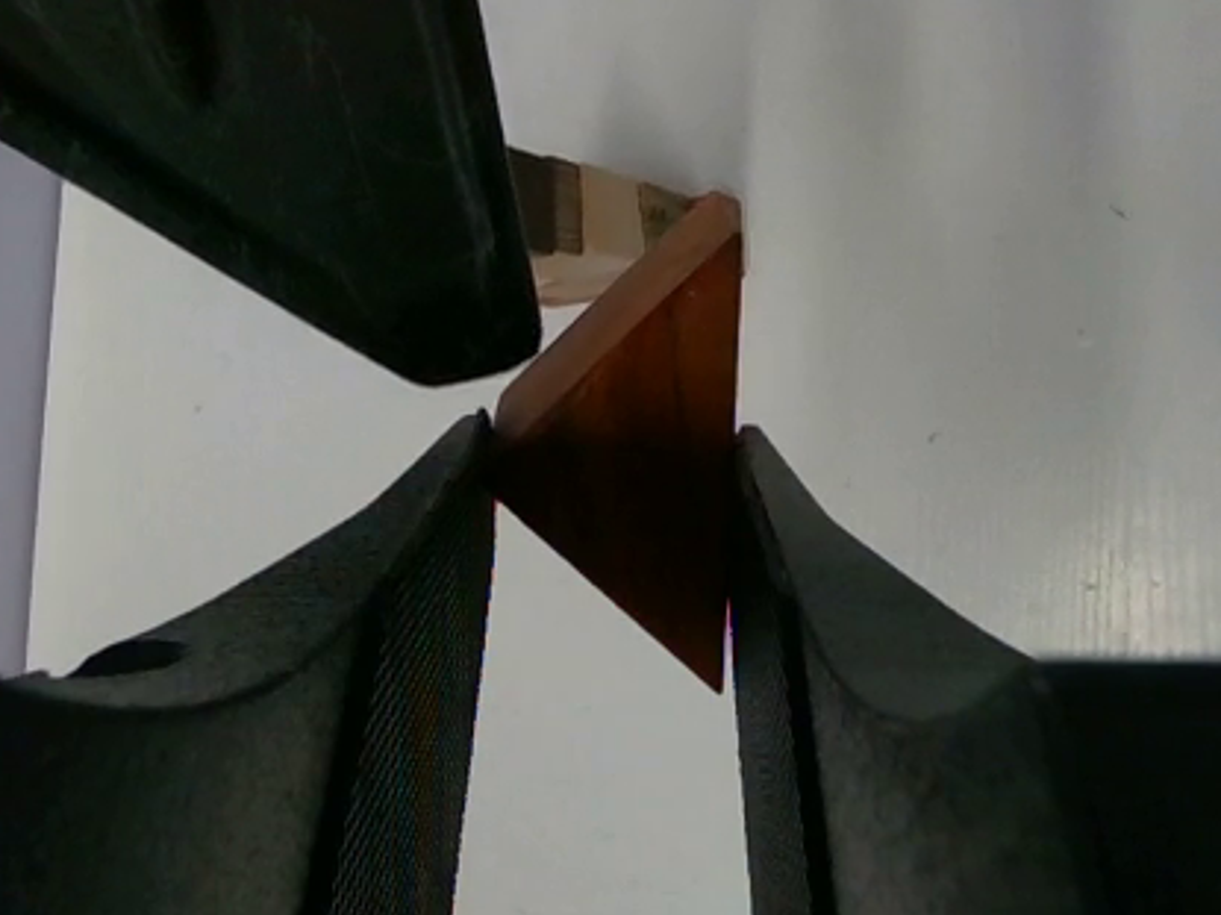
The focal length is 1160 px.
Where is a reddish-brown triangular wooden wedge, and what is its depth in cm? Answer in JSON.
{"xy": [613, 472], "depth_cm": 13.6}
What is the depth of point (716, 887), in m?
0.394
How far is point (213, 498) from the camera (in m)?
0.566
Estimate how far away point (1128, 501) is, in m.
0.332
